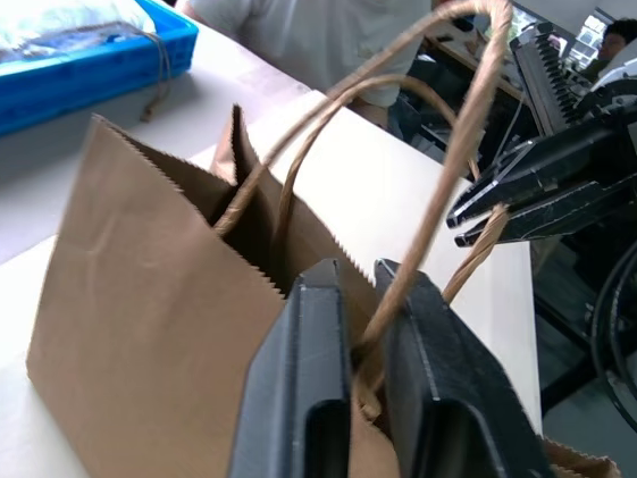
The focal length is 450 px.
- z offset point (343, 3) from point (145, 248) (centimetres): 67
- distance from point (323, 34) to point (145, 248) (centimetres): 79
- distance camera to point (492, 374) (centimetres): 6
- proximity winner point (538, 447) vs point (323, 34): point (538, 447)
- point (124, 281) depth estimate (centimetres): 15
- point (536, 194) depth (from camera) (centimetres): 14
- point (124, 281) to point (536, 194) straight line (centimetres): 14
